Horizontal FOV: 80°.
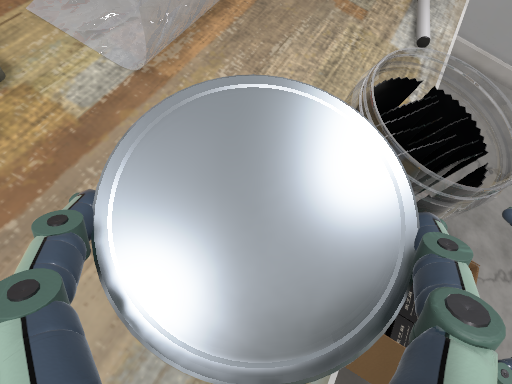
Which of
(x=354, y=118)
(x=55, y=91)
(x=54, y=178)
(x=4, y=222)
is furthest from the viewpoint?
(x=55, y=91)

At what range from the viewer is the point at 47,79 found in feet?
0.938

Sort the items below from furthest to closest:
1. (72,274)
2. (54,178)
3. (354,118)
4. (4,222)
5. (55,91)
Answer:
(55,91) > (54,178) > (4,222) > (354,118) > (72,274)

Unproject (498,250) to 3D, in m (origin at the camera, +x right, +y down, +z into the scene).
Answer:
(0.995, 0.240, 1.259)

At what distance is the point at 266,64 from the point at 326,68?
76 millimetres

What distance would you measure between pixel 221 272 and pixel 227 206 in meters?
0.018

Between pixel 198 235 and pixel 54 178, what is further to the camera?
pixel 54 178

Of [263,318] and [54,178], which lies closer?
[263,318]

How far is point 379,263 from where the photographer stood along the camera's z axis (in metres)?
0.080

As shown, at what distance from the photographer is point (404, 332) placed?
33.62 inches

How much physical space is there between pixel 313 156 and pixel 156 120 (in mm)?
48

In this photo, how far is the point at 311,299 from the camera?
7.6cm

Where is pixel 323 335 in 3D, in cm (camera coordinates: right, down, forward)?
(1.6, 3.4, 7.3)

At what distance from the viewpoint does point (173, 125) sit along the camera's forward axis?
0.303 ft

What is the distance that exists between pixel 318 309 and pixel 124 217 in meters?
0.055

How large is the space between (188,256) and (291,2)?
1.420ft

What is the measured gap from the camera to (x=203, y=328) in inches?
2.83

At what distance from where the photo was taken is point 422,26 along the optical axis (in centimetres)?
42.6

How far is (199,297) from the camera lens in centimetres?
7.5

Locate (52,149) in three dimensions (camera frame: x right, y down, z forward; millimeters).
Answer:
(-172, -36, 259)

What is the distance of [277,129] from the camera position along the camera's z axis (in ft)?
0.309

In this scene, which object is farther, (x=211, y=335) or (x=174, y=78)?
(x=174, y=78)

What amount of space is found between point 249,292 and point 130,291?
2.9 cm
